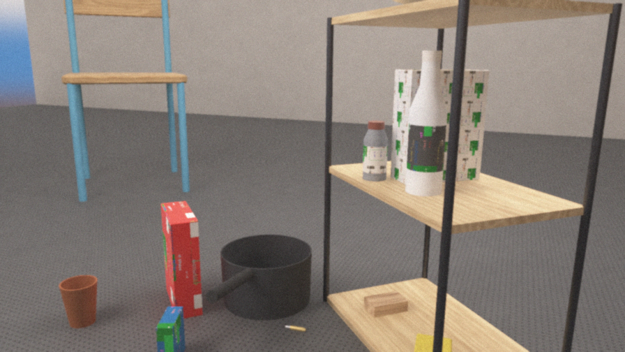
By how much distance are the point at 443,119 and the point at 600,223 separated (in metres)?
1.158

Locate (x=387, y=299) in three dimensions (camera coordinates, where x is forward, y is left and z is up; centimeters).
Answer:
(101.8, -15.7, -25.9)

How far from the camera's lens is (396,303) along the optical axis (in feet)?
3.302

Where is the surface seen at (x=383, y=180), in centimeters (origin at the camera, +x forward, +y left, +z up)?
(89.6, -13.0, -0.8)

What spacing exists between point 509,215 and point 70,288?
33.33 inches

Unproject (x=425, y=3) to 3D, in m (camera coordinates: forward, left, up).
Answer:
(0.660, -0.154, 0.234)

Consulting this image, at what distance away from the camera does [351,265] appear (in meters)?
1.280

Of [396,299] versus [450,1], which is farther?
[396,299]

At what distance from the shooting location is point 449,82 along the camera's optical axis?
2.781 ft

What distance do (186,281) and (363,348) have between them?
37.8 centimetres

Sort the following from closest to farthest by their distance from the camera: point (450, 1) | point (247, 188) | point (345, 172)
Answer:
1. point (450, 1)
2. point (345, 172)
3. point (247, 188)

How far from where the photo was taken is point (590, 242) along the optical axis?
4.783 ft

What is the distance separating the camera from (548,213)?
0.721m

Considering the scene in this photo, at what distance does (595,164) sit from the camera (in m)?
0.726

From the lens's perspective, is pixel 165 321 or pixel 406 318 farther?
pixel 406 318

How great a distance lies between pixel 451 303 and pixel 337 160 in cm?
158.3

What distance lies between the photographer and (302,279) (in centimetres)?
102.7

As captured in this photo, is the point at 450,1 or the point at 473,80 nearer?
the point at 450,1

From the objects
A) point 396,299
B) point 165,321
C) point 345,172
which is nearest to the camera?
point 165,321

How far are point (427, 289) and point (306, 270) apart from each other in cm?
29.6

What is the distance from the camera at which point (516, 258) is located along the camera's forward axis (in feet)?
4.378

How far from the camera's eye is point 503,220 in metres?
0.691

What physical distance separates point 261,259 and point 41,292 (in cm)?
50.7
